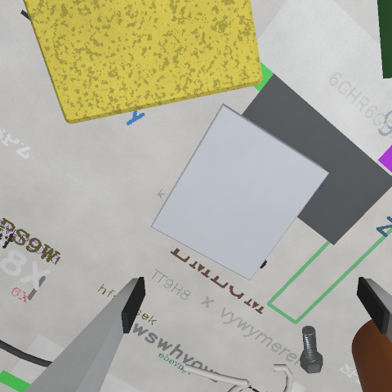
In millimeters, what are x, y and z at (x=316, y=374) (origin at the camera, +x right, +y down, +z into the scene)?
(101, 149, 261)

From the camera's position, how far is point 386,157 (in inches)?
7.93

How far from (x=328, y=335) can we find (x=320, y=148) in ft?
0.495

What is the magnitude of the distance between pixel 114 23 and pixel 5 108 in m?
0.101

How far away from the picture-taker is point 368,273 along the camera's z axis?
0.228 metres

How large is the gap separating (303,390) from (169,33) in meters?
0.286

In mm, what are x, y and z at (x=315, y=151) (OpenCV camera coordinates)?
(78, -29, 205)

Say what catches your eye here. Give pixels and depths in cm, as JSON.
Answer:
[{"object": "box", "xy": [238, 194], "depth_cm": 19.4}, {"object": "bolt", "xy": [310, 352], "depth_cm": 24.1}, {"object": "sponge", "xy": [143, 51], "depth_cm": 16.2}]

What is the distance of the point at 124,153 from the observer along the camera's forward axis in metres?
0.218

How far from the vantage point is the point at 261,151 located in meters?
0.185

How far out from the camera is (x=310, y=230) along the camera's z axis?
22.2 centimetres

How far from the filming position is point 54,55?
168mm

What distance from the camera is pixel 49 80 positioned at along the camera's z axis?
209 millimetres

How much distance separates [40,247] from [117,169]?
0.084 m

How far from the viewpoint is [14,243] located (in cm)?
24.7
